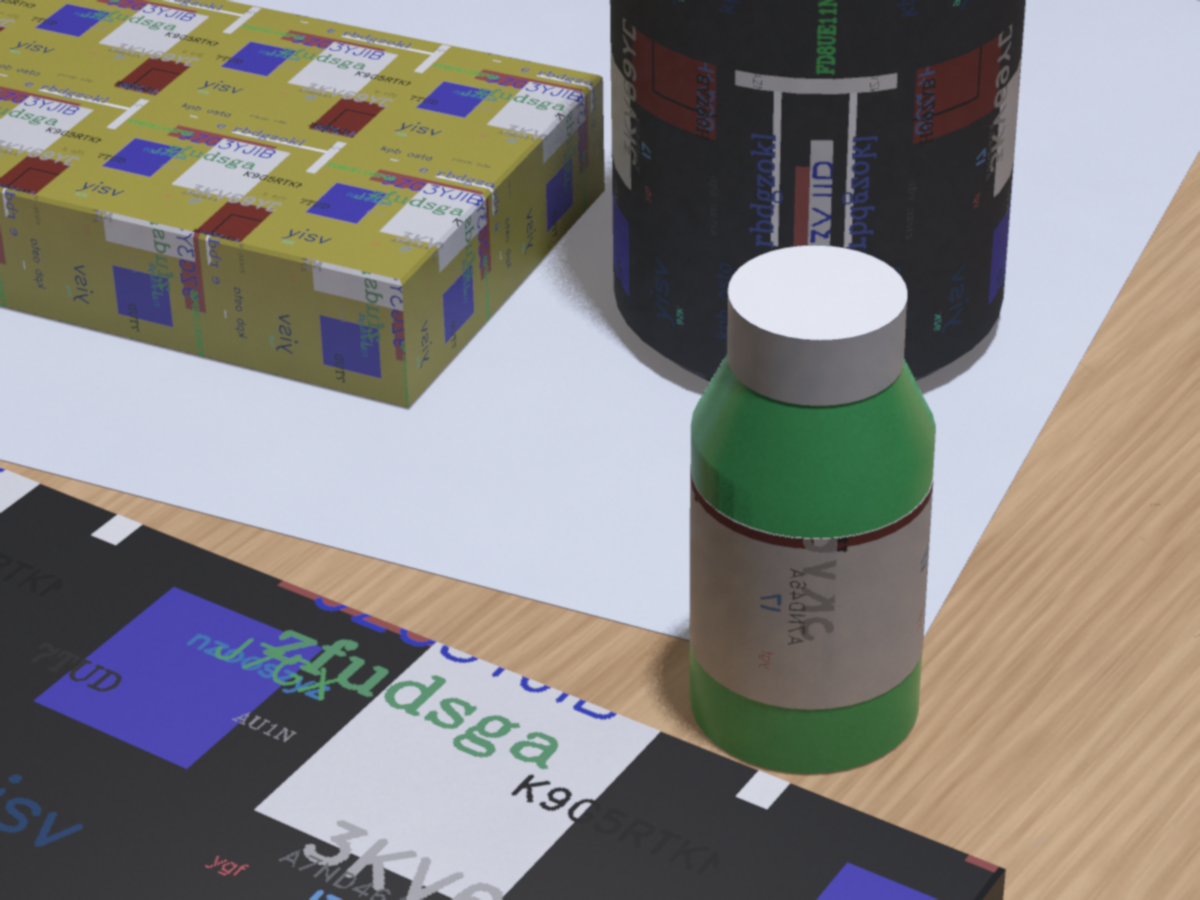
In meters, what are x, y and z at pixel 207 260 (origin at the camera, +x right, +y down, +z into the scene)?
(-0.083, -0.040, 0.632)

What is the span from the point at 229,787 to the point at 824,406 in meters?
0.118

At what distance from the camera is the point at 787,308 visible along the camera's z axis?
0.496m

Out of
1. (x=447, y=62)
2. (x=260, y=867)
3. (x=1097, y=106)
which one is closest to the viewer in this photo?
(x=260, y=867)

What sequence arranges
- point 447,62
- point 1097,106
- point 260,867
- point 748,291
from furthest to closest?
point 1097,106 → point 447,62 → point 748,291 → point 260,867

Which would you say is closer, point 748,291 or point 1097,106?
point 748,291

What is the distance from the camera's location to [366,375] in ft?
2.067

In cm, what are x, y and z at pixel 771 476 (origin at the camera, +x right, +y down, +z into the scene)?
(2.9, 0.4, 49.9)

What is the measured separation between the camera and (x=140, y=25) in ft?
2.331

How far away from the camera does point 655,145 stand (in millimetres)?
608

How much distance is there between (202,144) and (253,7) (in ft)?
0.223

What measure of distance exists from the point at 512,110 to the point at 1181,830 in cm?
24.2

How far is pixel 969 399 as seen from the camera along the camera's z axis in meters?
0.631

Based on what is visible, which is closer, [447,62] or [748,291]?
[748,291]

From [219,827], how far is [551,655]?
12.7 centimetres

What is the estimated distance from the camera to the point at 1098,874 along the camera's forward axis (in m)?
0.511

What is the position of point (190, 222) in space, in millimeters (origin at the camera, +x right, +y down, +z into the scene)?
(-87, -48, 634)

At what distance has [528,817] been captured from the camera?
0.446 m

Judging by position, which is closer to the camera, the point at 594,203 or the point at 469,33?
the point at 594,203

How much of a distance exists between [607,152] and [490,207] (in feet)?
0.271

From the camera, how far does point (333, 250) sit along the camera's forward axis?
623 millimetres

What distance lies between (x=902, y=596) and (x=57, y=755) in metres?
0.150

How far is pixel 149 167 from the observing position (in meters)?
0.653
